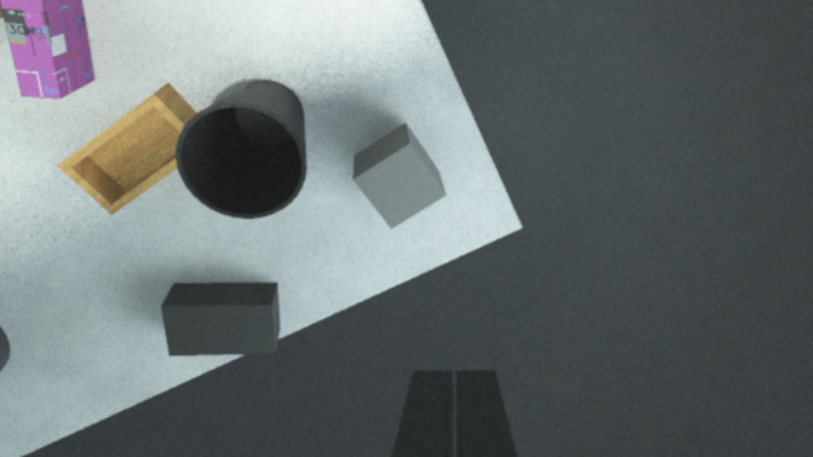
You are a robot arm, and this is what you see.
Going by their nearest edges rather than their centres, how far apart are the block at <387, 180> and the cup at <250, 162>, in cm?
3.9 cm
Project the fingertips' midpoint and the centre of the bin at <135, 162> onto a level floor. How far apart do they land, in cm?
18.6 cm
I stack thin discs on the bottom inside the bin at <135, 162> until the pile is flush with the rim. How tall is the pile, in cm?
2.5 cm
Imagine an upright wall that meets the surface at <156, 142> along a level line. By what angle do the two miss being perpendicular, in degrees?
0°
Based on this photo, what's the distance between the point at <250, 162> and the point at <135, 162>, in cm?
9.4 cm
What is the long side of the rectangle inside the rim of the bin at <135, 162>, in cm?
7.5 cm
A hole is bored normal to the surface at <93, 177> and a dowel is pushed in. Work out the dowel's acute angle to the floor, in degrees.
1°
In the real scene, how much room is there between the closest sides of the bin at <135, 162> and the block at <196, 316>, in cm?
8.2 cm
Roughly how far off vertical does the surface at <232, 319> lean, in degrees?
90°
